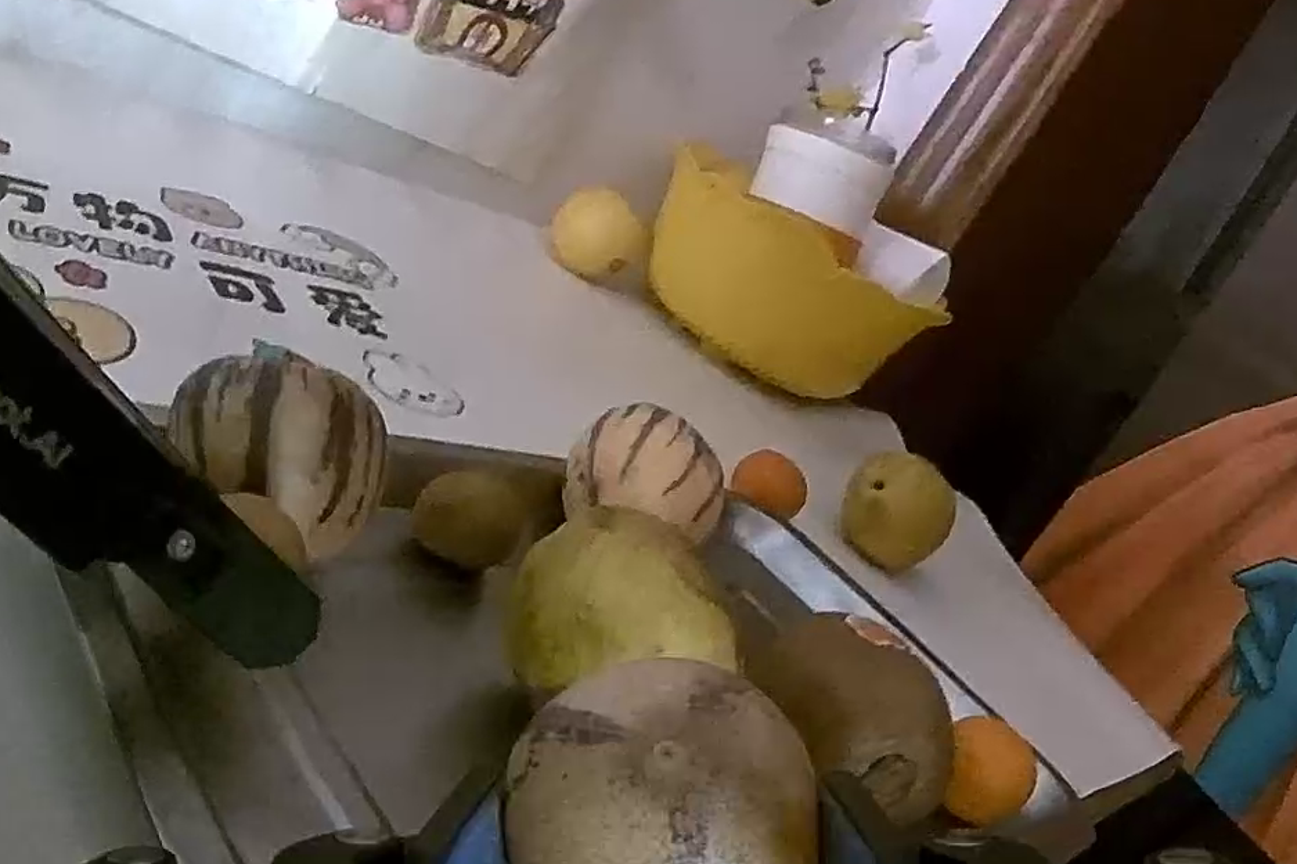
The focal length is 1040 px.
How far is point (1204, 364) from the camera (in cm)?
78.1
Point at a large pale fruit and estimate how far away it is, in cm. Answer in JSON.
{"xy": [662, 825], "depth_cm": 12.2}
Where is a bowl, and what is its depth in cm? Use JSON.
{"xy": [746, 276], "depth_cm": 58.5}
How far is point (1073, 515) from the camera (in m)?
0.86
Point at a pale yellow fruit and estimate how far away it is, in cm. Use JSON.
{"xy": [600, 238], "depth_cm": 60.5}
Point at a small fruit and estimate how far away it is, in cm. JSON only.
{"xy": [900, 507], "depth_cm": 46.5}
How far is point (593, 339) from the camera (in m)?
0.53
